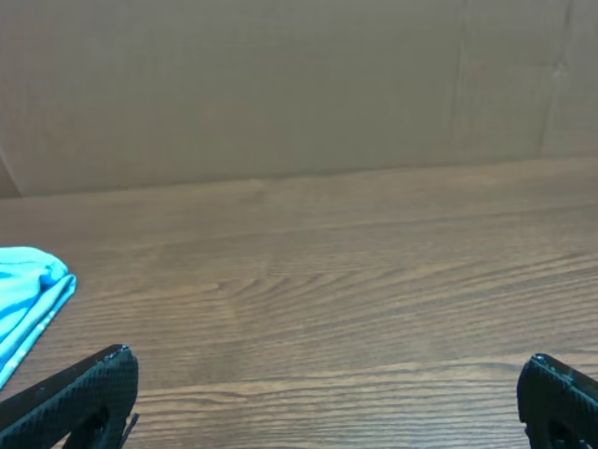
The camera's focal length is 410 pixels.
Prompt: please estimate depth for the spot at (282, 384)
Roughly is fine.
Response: 29 cm.

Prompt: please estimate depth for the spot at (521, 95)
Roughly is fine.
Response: 56 cm.

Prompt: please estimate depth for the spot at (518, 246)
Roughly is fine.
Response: 41 cm.

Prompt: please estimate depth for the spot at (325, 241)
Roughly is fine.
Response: 45 cm.

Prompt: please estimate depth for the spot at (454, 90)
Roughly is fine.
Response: 55 cm.

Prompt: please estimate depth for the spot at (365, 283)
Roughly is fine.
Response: 38 cm.

